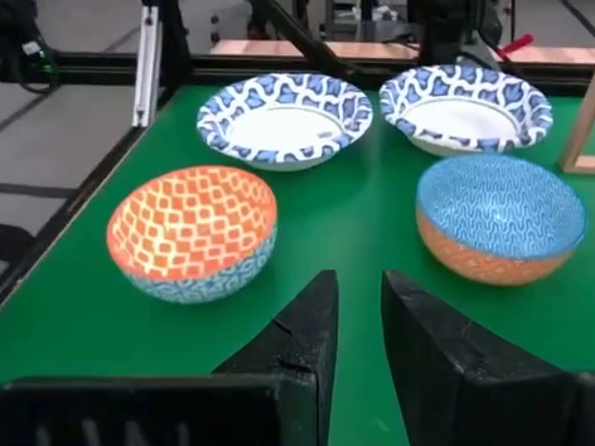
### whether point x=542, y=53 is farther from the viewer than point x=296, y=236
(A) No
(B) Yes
B

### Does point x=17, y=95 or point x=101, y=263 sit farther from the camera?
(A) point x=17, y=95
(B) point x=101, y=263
A

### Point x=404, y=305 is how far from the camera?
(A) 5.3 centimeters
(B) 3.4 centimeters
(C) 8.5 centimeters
C

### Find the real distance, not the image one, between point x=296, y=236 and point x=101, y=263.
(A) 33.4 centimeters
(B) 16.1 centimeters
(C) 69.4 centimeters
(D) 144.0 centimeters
B

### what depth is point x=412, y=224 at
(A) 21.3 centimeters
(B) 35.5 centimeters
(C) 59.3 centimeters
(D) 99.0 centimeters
B

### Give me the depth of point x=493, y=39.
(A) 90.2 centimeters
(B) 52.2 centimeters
B

